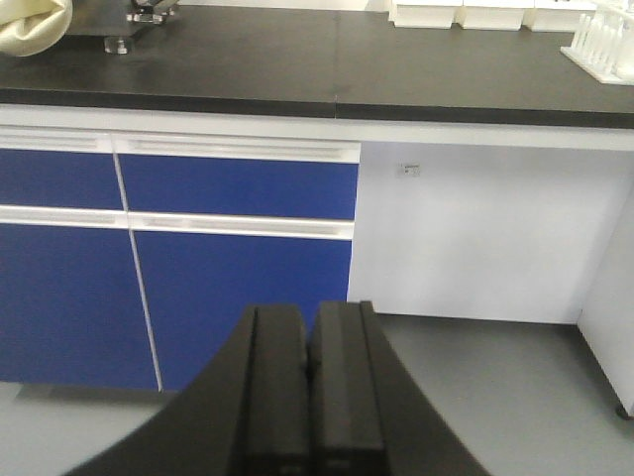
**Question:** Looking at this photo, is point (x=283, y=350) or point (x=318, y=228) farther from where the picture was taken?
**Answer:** point (x=318, y=228)

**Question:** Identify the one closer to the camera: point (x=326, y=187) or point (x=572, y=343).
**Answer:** point (x=326, y=187)

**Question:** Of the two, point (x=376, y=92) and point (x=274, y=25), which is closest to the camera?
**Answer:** point (x=376, y=92)

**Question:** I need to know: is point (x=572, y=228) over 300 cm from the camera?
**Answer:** No.

